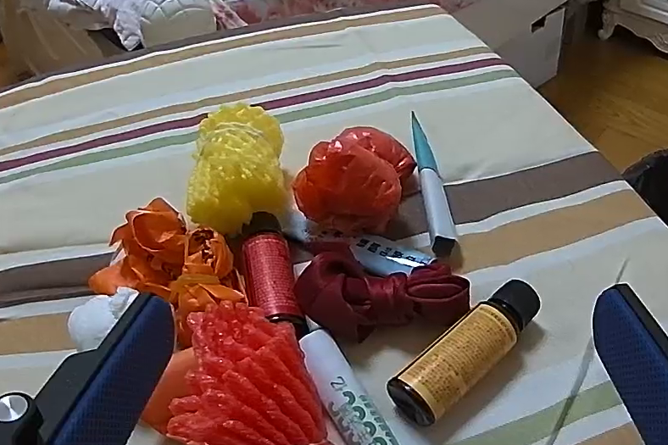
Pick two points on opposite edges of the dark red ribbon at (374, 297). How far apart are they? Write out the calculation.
Real size ≈ 7.0 cm
Endpoints: (295, 283), (463, 314)
Size in pixels = √((463 - 295)² + (314 - 283)²) = 171 px
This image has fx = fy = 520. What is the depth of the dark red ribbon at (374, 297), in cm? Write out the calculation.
Distance from the camera = focal length × real size / size in pixels = 520 × 7.0 / 171 = 21.3 cm
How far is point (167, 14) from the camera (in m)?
0.532
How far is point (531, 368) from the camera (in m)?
0.194
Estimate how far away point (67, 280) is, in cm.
23.5
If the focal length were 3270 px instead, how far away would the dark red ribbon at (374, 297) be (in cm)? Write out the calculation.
Distance from the camera = focal length × real size / size in pixels = 3270 × 7.0 / 171 = 133.9 cm
